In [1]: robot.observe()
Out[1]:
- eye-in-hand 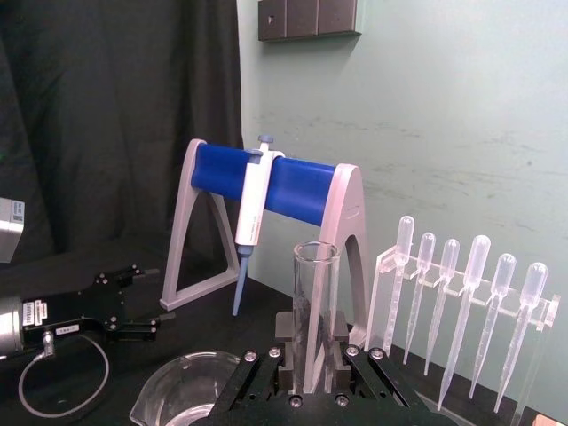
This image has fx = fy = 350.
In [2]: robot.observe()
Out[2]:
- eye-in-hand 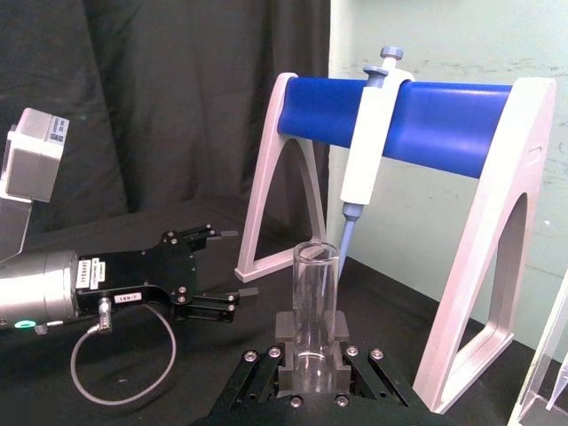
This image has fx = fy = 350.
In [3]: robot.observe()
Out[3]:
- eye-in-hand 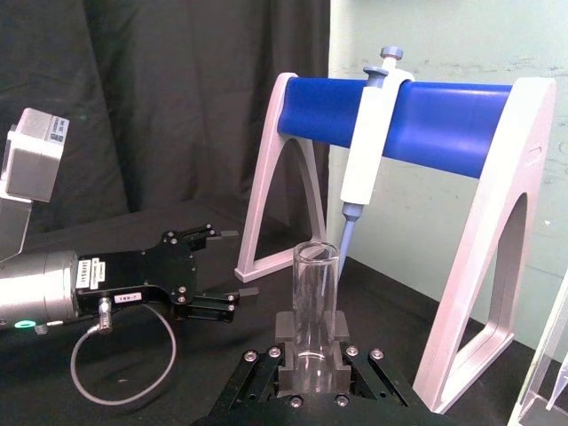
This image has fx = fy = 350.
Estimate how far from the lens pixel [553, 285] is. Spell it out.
Sixty-two centimetres.

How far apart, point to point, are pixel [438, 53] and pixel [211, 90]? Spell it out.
Forty-four centimetres.

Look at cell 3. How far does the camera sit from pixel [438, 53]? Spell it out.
Sixty-four centimetres.

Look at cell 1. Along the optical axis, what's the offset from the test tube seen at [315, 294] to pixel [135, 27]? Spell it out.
Fifty-nine centimetres.

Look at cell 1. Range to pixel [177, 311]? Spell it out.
Fifty-nine centimetres.

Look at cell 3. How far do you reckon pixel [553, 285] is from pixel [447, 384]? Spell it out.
Forty-four centimetres.

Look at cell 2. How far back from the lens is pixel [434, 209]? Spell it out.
Seventy-five centimetres.

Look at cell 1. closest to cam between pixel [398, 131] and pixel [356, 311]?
Pixel [356, 311].

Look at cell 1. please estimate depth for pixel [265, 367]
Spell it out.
Thirteen centimetres.

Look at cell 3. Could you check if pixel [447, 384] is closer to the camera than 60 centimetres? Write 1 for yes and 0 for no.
1

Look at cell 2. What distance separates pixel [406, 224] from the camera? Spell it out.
Eighty-one centimetres.

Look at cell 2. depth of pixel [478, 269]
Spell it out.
Twenty-six centimetres.

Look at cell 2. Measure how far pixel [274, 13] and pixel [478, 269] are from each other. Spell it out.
Sixty-six centimetres.

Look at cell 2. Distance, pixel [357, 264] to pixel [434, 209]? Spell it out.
Thirty centimetres.

